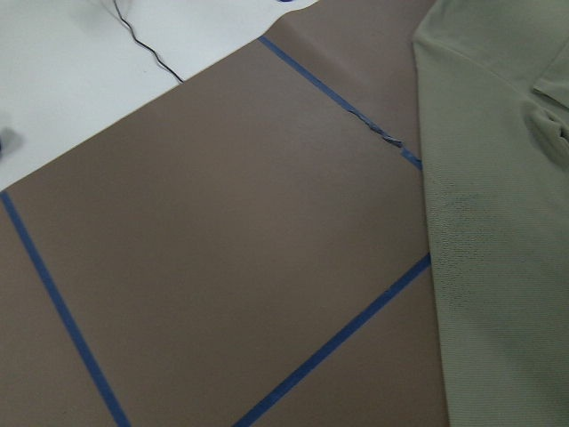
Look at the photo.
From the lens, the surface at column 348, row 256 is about 0.43 metres away.
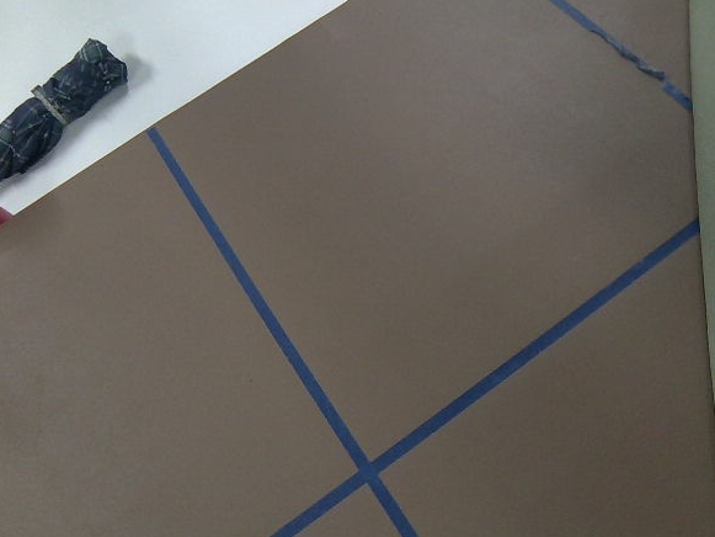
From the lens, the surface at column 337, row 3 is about 0.73 metres away.
